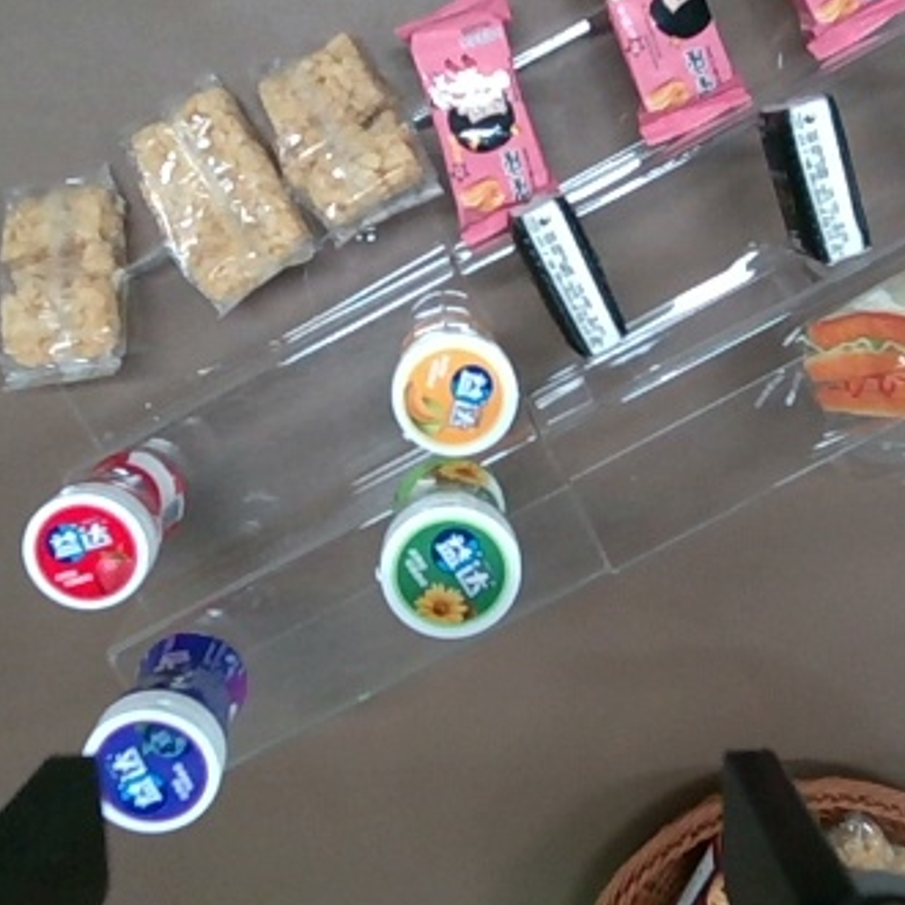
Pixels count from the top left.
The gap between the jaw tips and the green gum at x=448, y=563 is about 256 mm.
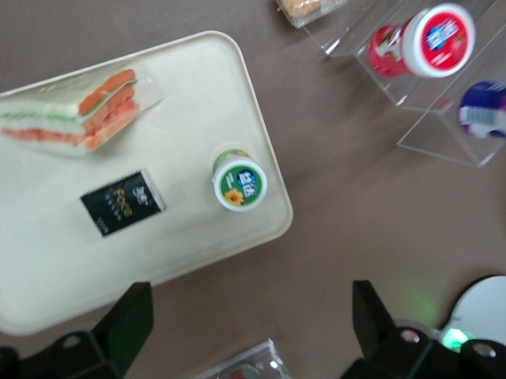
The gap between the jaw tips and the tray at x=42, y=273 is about 378 mm.
